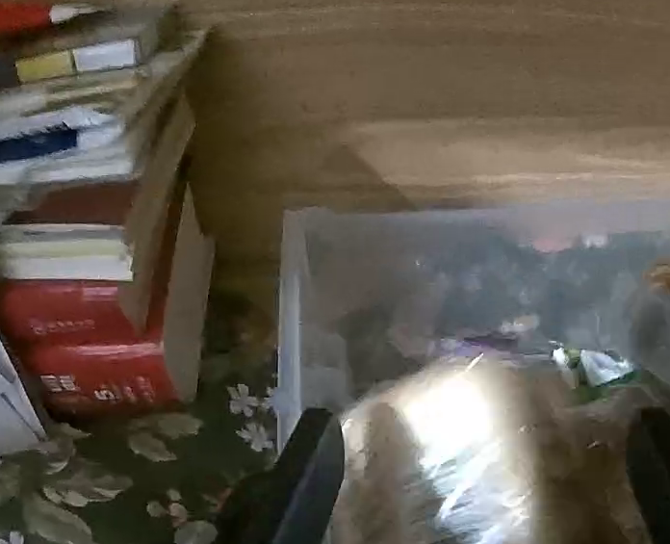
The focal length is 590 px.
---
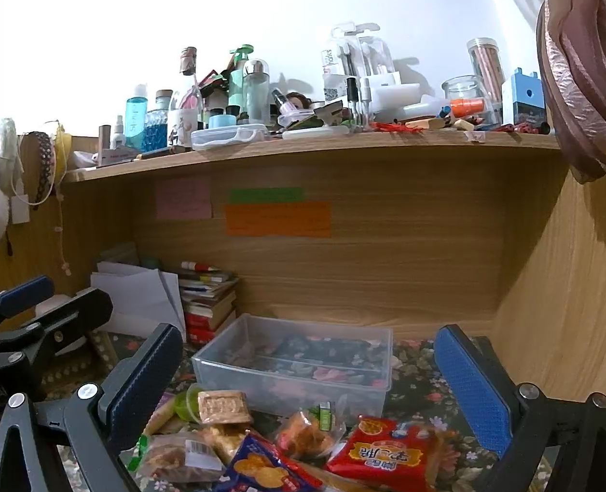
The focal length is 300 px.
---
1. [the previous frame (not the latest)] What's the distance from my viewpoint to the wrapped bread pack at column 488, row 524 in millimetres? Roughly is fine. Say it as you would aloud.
One hundred nine millimetres
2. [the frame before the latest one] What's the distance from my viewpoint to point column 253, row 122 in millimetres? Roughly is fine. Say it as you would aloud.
Two hundred sixty-four millimetres
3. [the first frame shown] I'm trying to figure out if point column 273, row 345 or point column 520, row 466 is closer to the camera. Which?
Point column 520, row 466
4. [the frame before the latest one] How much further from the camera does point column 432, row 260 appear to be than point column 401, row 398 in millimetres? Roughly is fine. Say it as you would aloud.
Seventy-four millimetres
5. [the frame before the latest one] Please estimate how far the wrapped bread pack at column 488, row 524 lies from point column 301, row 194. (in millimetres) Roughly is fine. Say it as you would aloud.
Two hundred seven millimetres
